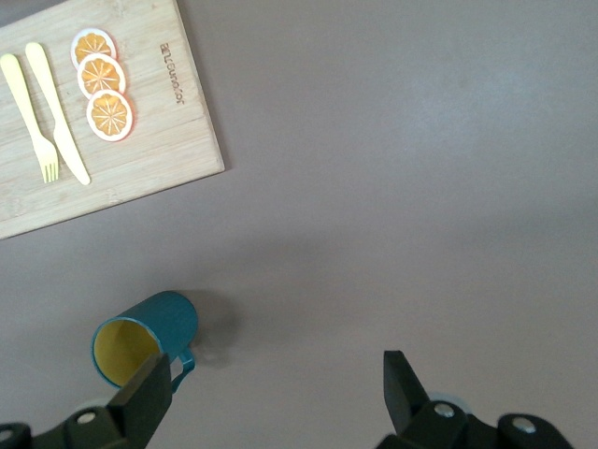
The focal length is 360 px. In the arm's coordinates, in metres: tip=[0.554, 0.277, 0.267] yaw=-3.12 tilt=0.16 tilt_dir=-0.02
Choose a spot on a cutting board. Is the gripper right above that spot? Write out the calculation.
Cutting board: pixel (177, 70)
Spot straight below the gripper: (326, 252)
Error right in the image ≈ -0.165 m
Error up in the image ≈ 0.209 m
Image right, in the arm's axes = (cos(yaw), sin(yaw)) = (cos(-3.12), sin(-3.12)) = (-1.000, -0.022)
Image up, in the arm's axes = (-sin(yaw), cos(yaw)) = (0.022, -1.000)
Move = error right · image right + error up · image up = -0.165 · (-1.000, -0.022) + 0.209 · (0.022, -1.000) = (0.170, -0.205) m
New position = tip + move = (0.554, 0.277) + (0.170, -0.205) = (0.724, 0.072) m
Length of the move = √(0.170² + (-0.205)²) = 0.266 m
Lined up (within 0.02 m)? 0.266 ≥ 0.02, so no
